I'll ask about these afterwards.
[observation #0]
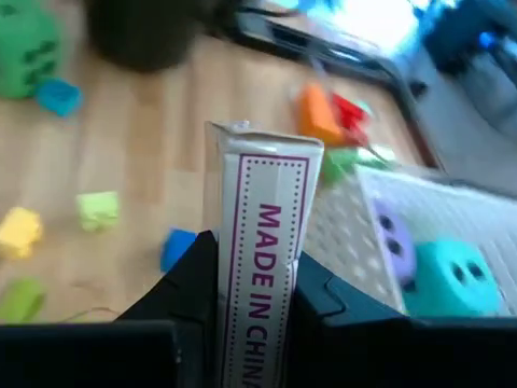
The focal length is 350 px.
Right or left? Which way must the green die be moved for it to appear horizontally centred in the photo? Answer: right
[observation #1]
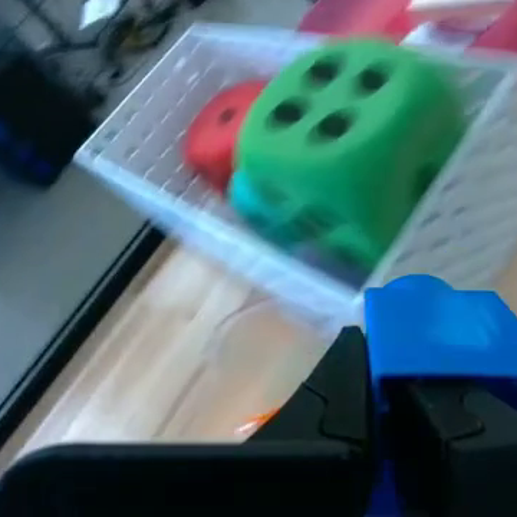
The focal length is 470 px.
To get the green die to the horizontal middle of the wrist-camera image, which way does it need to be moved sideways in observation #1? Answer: left
